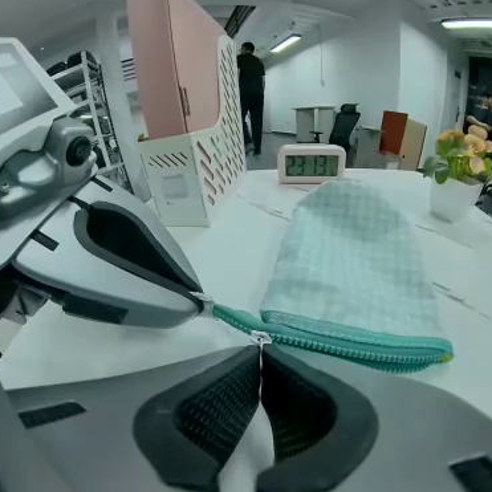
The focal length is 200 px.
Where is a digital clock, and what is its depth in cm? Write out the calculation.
Position in the image: (303, 163)
Endpoints: (277, 163), (344, 163)
Span in pixels = 344 - 277 = 67 px
Real span ≈ 13.3 cm
Distance from the camera = focal length * real span / span in pixels = 200 * 13.3 / 67 = 39.7 cm
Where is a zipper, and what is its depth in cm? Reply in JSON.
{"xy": [368, 354], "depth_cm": 11.1}
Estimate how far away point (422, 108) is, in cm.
226.5
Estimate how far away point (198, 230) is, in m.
0.275
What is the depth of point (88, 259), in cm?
7.4
